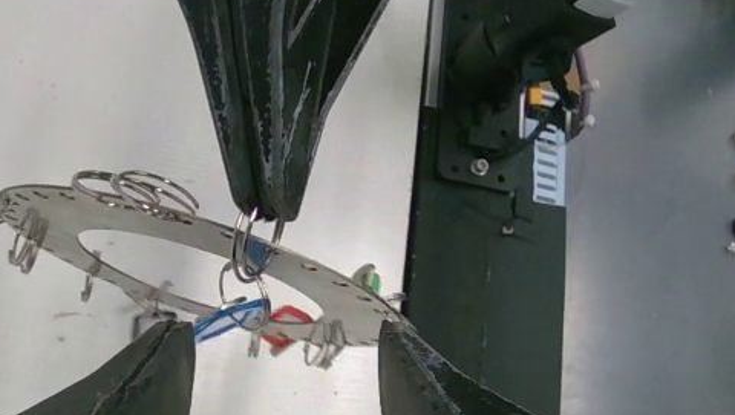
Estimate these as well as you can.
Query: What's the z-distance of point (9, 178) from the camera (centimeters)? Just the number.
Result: 43.7
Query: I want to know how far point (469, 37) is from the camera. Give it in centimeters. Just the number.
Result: 53.7
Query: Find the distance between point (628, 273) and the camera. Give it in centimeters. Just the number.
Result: 57.3
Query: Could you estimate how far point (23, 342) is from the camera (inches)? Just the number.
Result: 16.1
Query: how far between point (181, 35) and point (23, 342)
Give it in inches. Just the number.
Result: 10.1
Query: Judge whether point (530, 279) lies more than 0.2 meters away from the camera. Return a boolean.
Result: true
